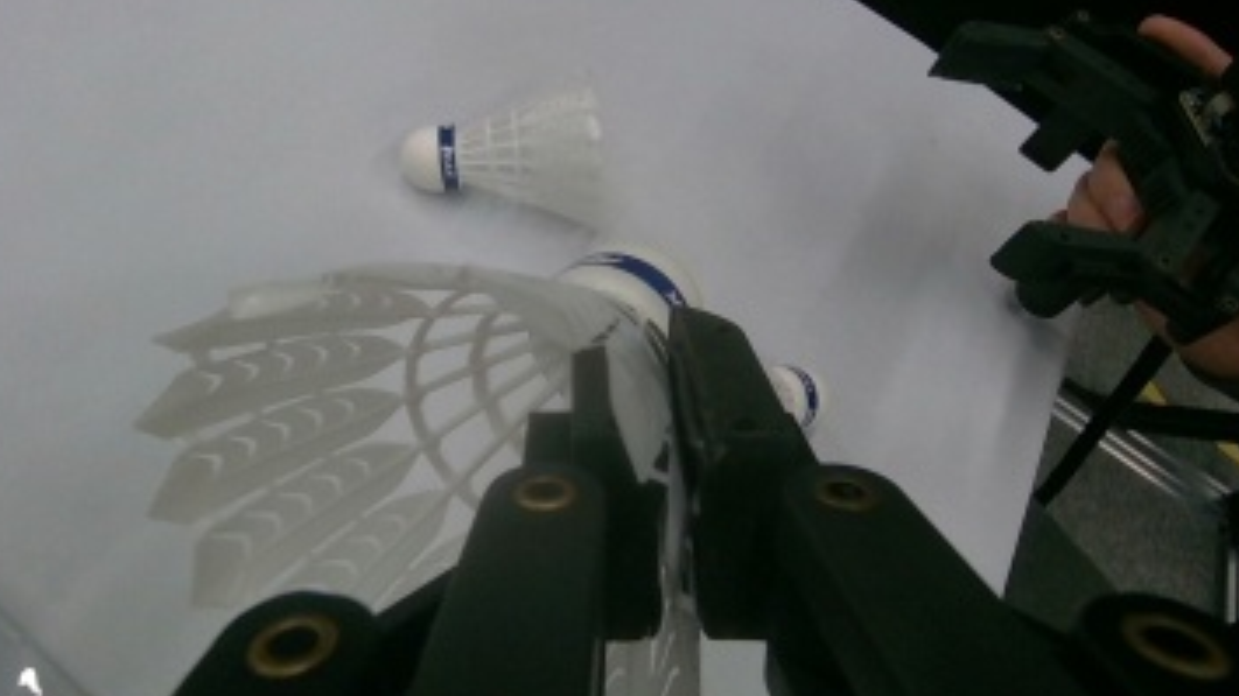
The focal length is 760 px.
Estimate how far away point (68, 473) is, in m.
0.22
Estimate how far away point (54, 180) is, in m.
0.27
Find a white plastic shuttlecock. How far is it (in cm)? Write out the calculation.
Position in the image: (519, 155)
Edge pixels: (406, 180), (600, 155)
Size in pixels = sqrt((600 - 406)^2 + (180 - 155)^2) = 196 px
Real size: about 7.8 cm
Distance from the camera = focal length * real size / size in pixels = 760 * 7.8 / 196 = 30.2 cm
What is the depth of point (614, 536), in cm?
7.9
